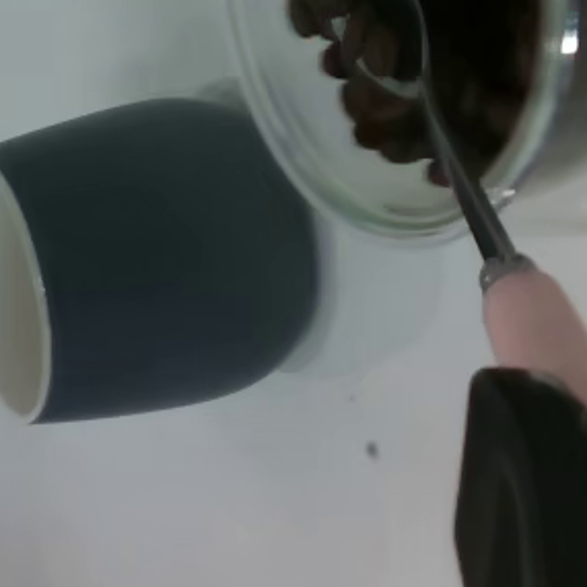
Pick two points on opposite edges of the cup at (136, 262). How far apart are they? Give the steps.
Physical span ≈ 8.8 cm
Edge pixels: (102, 111), (170, 406)
Span in the image = √((170 - 102)² + (406 - 111)²) = 303 px
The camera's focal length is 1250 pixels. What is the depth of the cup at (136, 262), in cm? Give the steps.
Distance from the camera = focal length · physical span / span in the image = 1250 · 8.8 / 303 = 36.3 cm
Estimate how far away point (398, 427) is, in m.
0.351
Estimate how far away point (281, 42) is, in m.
0.240
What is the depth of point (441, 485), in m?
0.338
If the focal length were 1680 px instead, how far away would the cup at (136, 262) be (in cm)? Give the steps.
Distance from the camera = focal length · physical span / span in the image = 1680 · 8.8 / 303 = 48.8 cm
